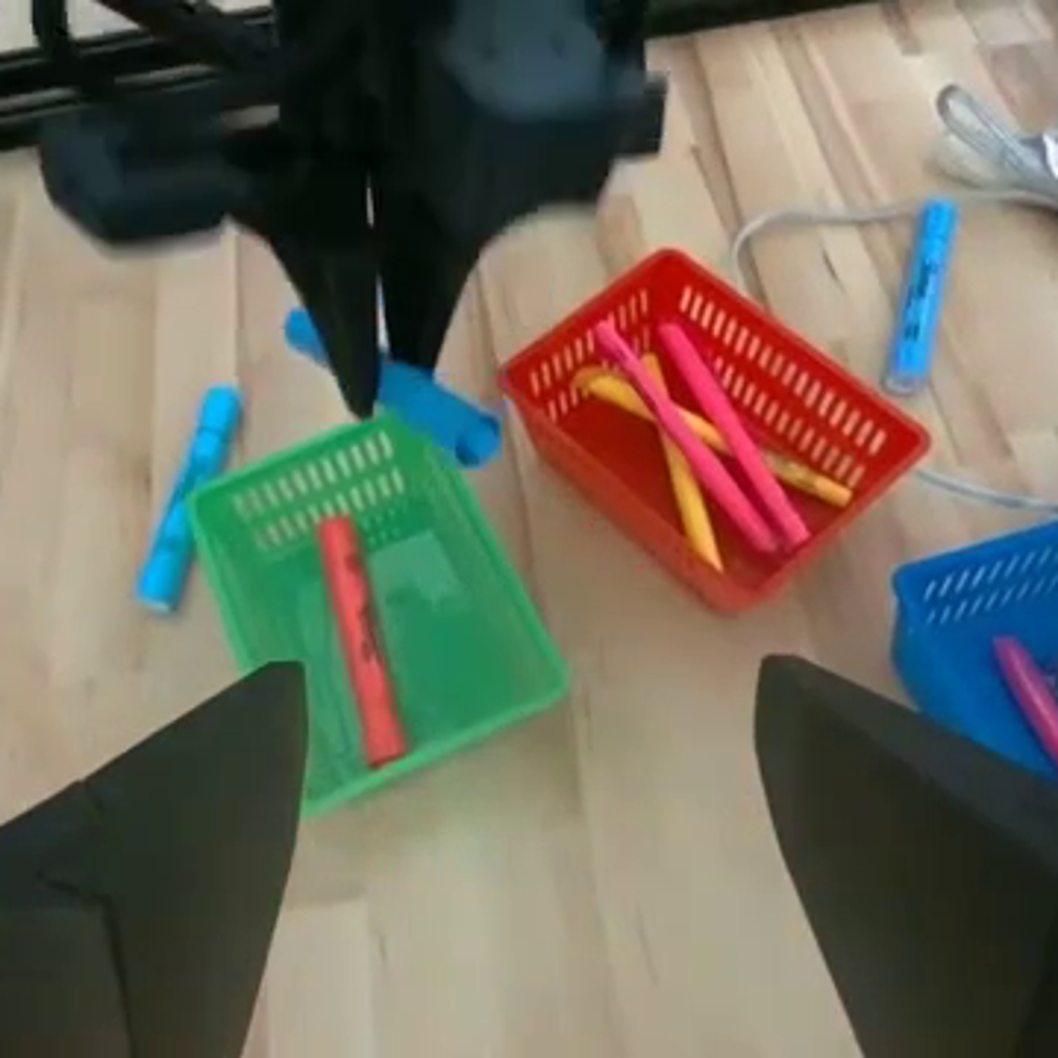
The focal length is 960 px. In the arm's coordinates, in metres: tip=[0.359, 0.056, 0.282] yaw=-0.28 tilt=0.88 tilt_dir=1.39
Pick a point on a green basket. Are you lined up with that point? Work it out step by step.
Green basket: pixel (477, 671)
Where the gripper would land if lowered vertically: (563, 959)
Offset right in the image ≈ -0.031 m
Offset up in the image ≈ 0.117 m
Image right, in the arm's axes = (cos(yaw), sin(yaw)) = (cos(-0.28), sin(-0.28)) = (0.961, -0.276)
Image up, in the arm's axes = (-sin(yaw), cos(yaw)) = (0.276, 0.961)
Move = offset right × image right + offset up × image up = -0.031 × (0.961, -0.276) + 0.117 × (0.276, 0.961) = (0.003, 0.121) m
Target = tip + move = (0.359, 0.056) + (0.003, 0.121) = (0.362, 0.177) m
Length of the move = √(0.003² + 0.121²) = 0.121 m
Lined up (within 0.02 m)? 0.121 ≥ 0.02, so no
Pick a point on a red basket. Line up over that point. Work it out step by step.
Red basket: pixel (818, 415)
Where the gripper would land if lowered vertically: (563, 959)
Offset right in the image ≈ 0.129 m
Offset up in the image ≈ 0.220 m
Image right, in the arm's axes = (cos(yaw), sin(yaw)) = (cos(-0.28), sin(-0.28)) = (0.961, -0.276)
Image up, in the arm's axes = (-sin(yaw), cos(yaw)) = (0.276, 0.961)
Move = offset right × image right + offset up × image up = 0.129 × (0.961, -0.276) + 0.220 × (0.276, 0.961) = (0.185, 0.176) m
Target = tip + move = (0.359, 0.056) + (0.185, 0.176) = (0.544, 0.232) m
Length of the move = √(0.185² + 0.176²) = 0.255 m
Already lined up (within 0.02 m)? 0.255 ≥ 0.02, so no
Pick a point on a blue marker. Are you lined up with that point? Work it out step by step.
Blue marker: pixel (171, 553)
Where the gripper would land if lowered vertically: (563, 959)
Offset right in the image ≈ -0.174 m
Offset up in the image ≈ 0.177 m
Image right, in the arm's axes = (cos(yaw), sin(yaw)) = (cos(-0.28), sin(-0.28)) = (0.961, -0.276)
Image up, in the arm's axes = (-sin(yaw), cos(yaw)) = (0.276, 0.961)
Move = offset right × image right + offset up × image up = -0.174 × (0.961, -0.276) + 0.177 × (0.276, 0.961) = (-0.118, 0.218) m
Target = tip + move = (0.359, 0.056) + (-0.118, 0.218) = (0.241, 0.274) m
Length of the move = √((-0.118)² + 0.218²) = 0.248 m
Lined up (within 0.02 m)? 0.248 ≥ 0.02, so no
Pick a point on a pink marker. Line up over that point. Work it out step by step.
Pink marker: pixel (680, 351)
Where the gripper would land if lowered vertically: (563, 959)
Offset right in the image ≈ 0.072 m
Offset up in the image ≈ 0.262 m
Image right, in the arm's axes = (cos(yaw), sin(yaw)) = (cos(-0.28), sin(-0.28)) = (0.961, -0.276)
Image up, in the arm's axes = (-sin(yaw), cos(yaw)) = (0.276, 0.961)
Move = offset right × image right + offset up × image up = 0.072 × (0.961, -0.276) + 0.262 × (0.276, 0.961) = (0.142, 0.232) m
Target = tip + move = (0.359, 0.056) + (0.142, 0.232) = (0.501, 0.288) m
Length of the move = √(0.142² + 0.232²) = 0.272 m
Already lined up (within 0.02 m)? 0.272 ≥ 0.02, so no
